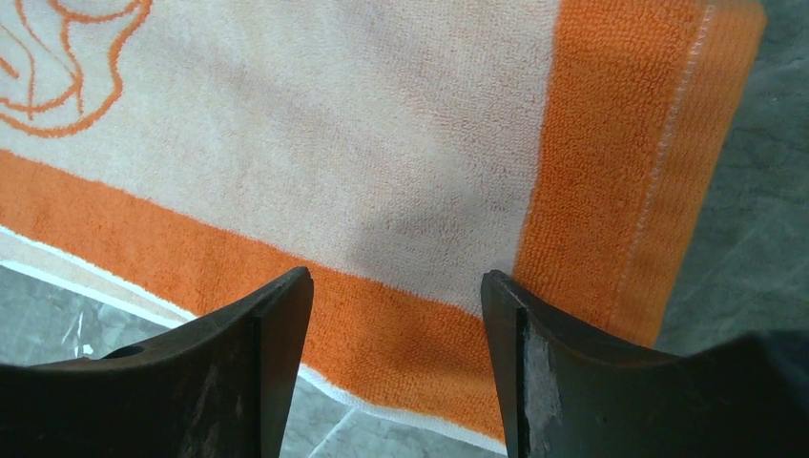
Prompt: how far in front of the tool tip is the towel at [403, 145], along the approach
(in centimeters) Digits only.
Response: 4.5

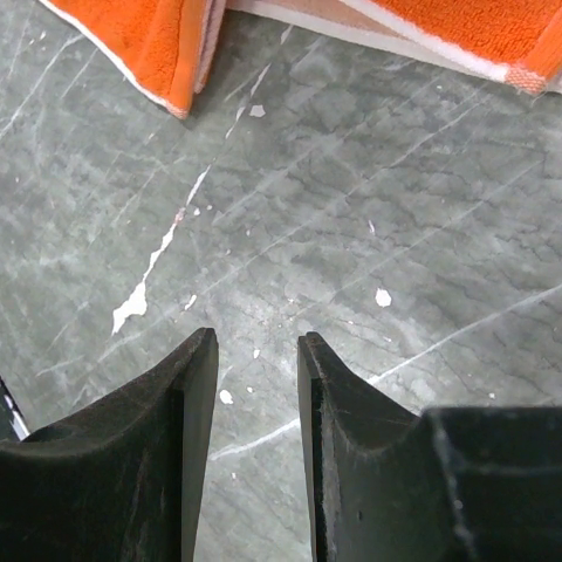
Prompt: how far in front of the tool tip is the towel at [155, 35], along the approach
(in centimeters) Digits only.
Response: 19.3

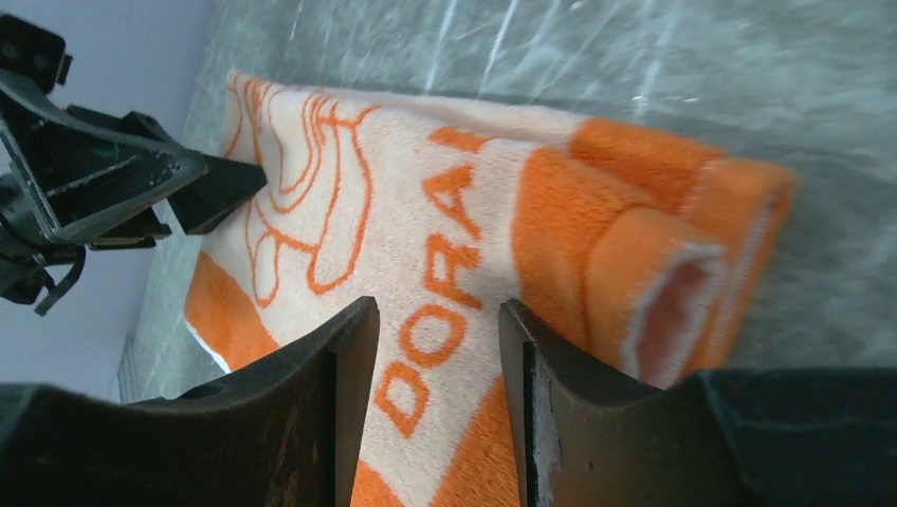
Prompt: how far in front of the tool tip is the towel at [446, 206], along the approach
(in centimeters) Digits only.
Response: 3.3

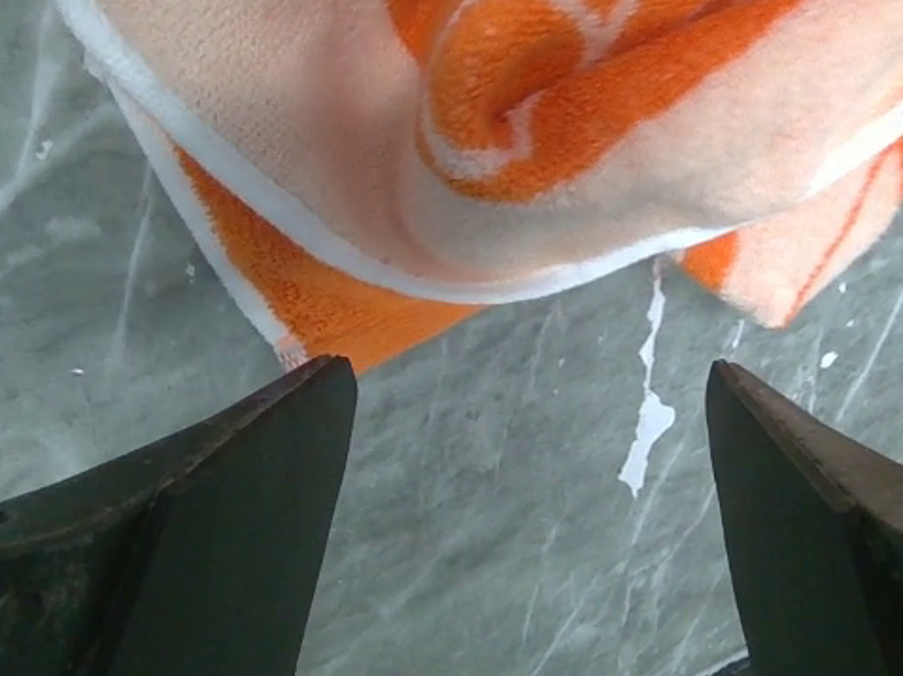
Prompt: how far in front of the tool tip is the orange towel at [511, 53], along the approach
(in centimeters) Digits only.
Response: 3.7

